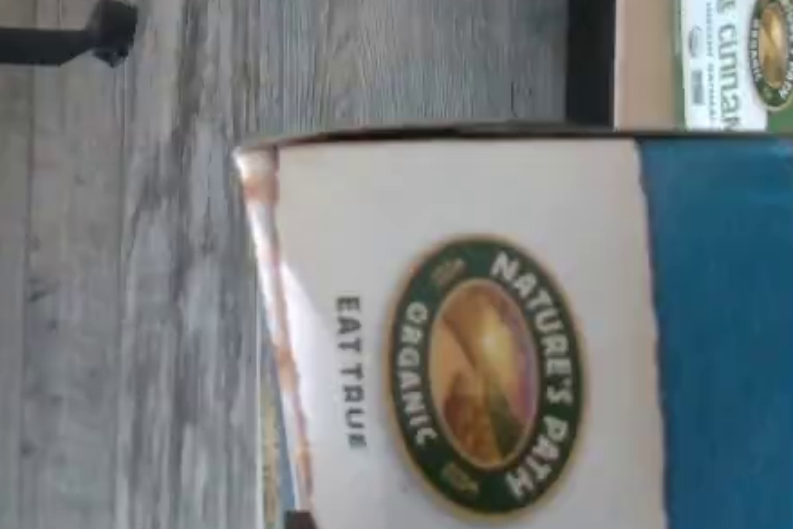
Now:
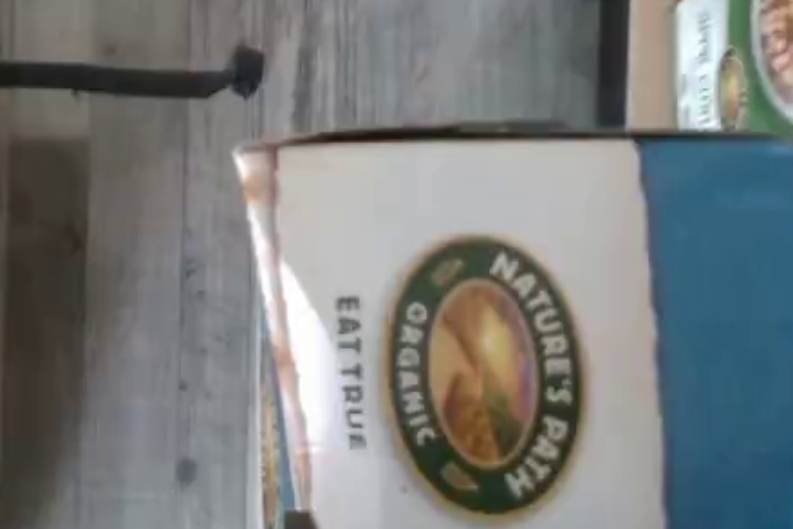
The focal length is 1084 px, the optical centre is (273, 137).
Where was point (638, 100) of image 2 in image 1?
[628, 70]
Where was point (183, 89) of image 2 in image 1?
[29, 53]
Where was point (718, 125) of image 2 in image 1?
[749, 92]
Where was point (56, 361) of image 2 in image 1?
out of view
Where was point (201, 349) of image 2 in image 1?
[50, 400]
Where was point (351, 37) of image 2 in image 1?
out of view
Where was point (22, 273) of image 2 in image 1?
out of view
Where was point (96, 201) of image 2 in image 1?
out of view
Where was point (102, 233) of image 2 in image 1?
out of view
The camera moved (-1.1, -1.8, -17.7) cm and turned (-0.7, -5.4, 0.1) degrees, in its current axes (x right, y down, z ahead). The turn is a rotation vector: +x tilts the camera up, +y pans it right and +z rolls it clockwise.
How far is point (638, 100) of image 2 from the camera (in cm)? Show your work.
Match in image 1: (628, 70)
Lens distortion: small
With the camera's turn undone = (628, 70) rotated by (0.7, 5.4, -0.1) degrees = (745, 53)
Disparity in x = 745 - 638 = 107 px
Pixels from centre = 745 - 273 = 472 px
Depth = (focal length × move right - pixels from centre × move ahead) / disparity = (1084 × (-1.1) - 472 × (-17.7)) / 107 = (-1192.4 - (-8354.4)) / 107 = 7162 / 107 = 66.9 cm
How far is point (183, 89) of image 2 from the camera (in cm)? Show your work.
Match in image 1: (29, 53)
Lens distortion: small
With the camera's turn undone = (29, 53) rotated by (0.7, 5.4, -0.1) degrees = (134, 41)
Disparity in x = 134 - 183 = -49 px
Pixels from centre = 134 - 273 = -139 px
Depth = (focal length × move right - pixels from centre × move ahead) / disparity = (1084 × (-1.1) - (-139) × (-17.7)) / (-49) = (-1192.4 - 2460.3) / (-49) = -3652.7 / (-49) = 74.5 cm
